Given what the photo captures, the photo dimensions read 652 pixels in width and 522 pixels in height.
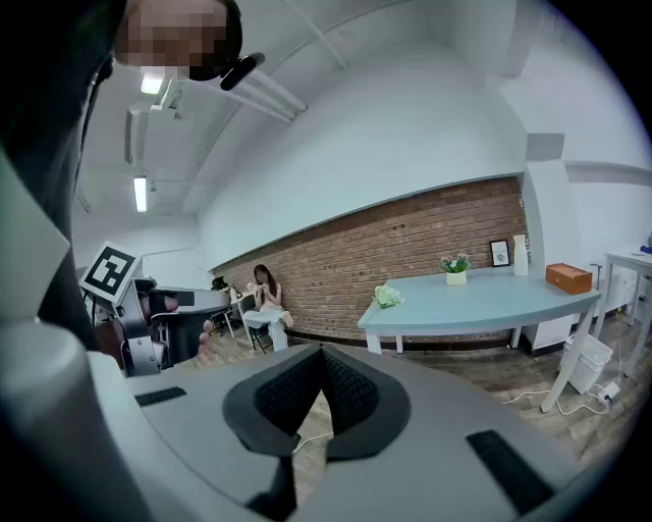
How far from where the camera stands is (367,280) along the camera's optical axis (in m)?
1.46

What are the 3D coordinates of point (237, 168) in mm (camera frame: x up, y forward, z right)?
(1590, 2068, -1401)

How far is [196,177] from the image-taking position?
2.16m

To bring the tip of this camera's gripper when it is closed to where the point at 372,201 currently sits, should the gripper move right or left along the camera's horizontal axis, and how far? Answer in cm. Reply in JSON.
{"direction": "right", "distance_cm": 40.3}

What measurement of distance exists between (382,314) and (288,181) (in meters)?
1.61

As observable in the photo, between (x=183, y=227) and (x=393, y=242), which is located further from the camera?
(x=183, y=227)

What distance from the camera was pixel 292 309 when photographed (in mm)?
2079

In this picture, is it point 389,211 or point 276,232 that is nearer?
point 389,211

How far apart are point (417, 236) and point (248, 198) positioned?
2199mm

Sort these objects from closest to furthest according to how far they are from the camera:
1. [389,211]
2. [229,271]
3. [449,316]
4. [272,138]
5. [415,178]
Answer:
[449,316] → [415,178] → [389,211] → [272,138] → [229,271]

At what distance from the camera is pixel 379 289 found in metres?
0.81

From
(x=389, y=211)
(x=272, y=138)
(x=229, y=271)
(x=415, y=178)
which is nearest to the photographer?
(x=415, y=178)

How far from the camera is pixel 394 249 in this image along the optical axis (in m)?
1.27

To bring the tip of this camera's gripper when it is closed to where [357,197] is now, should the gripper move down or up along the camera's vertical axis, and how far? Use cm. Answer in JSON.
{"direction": "up", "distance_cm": 64.3}

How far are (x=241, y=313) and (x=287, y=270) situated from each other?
0.85m

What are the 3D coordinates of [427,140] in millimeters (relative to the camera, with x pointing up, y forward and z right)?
(959, 842, 785)

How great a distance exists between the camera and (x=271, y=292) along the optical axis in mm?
1982

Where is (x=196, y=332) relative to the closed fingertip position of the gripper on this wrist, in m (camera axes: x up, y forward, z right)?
(-0.036, 0.055, -0.164)

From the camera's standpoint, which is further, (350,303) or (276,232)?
(276,232)

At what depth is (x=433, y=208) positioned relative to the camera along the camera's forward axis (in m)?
1.05

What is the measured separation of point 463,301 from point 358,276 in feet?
3.23

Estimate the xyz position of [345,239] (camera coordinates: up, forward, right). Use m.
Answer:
(0.271, 1.505, 0.217)

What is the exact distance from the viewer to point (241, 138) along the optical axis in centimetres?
172.5

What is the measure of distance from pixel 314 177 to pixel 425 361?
2.03m

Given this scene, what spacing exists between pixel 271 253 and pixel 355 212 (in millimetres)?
1307

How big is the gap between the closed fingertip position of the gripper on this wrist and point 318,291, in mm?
1702

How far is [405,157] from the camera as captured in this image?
96.1 cm
